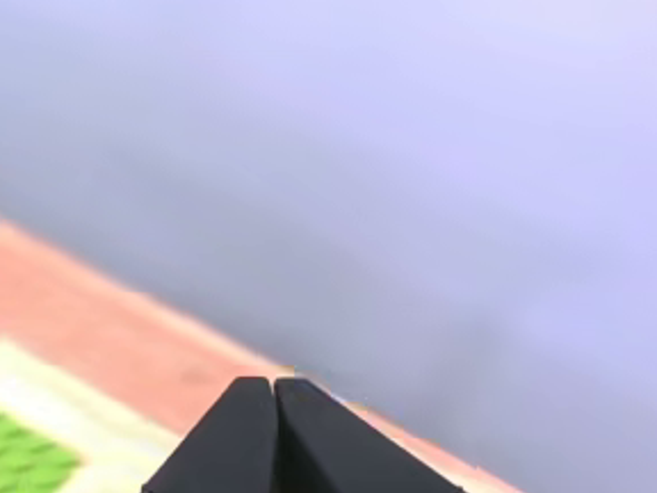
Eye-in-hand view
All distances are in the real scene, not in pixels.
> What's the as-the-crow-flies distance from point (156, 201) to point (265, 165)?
17.2 cm
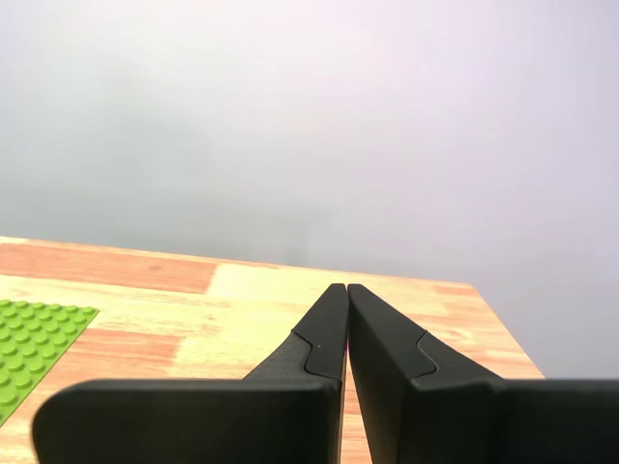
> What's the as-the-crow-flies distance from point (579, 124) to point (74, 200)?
133.8 cm
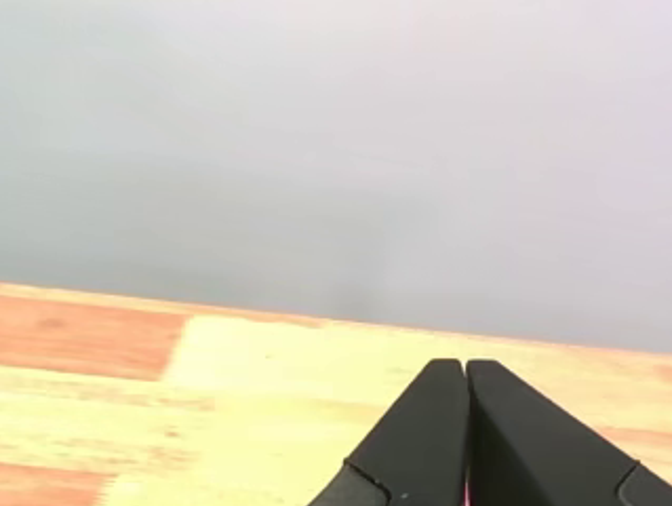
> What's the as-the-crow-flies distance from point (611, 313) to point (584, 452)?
106.9 cm
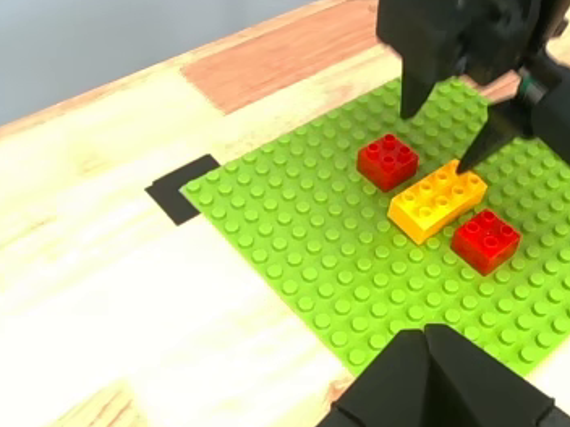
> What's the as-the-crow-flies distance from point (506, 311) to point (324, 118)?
21.3 cm
